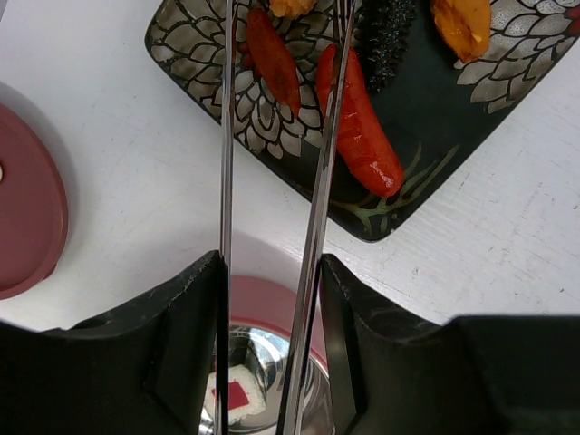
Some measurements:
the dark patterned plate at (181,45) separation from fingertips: 14.3 cm.
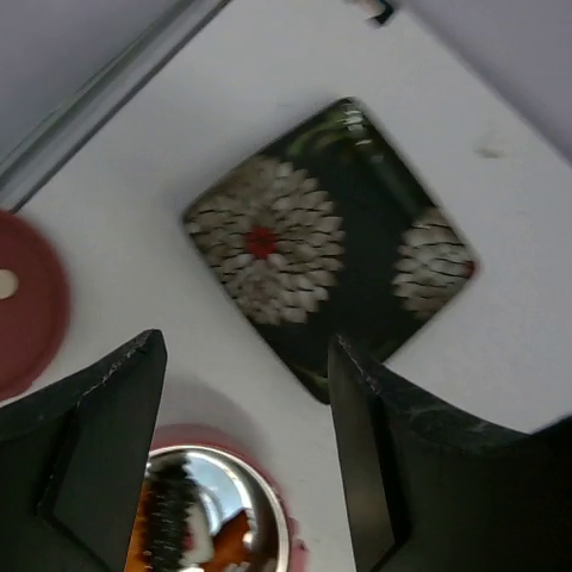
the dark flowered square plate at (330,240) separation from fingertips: 25.6 cm.
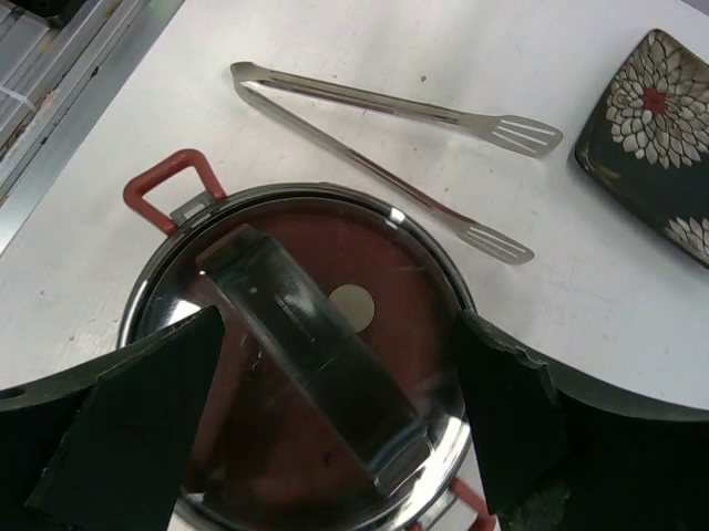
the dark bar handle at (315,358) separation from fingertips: 2.0 cm.
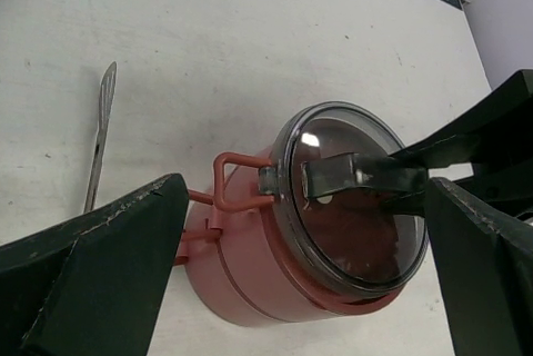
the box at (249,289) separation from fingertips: 18.8 cm.
